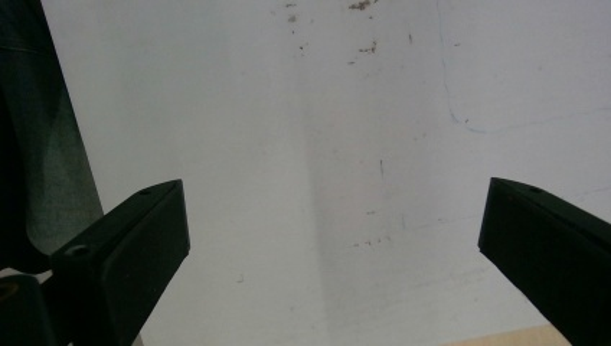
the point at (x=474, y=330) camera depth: 0.295 meters.
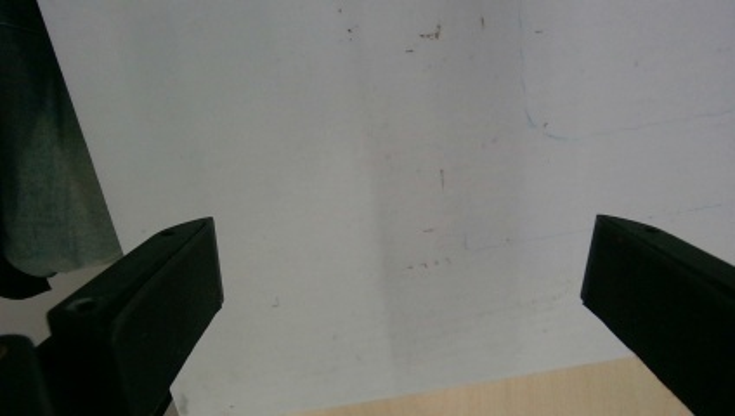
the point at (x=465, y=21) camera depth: 0.247 meters.
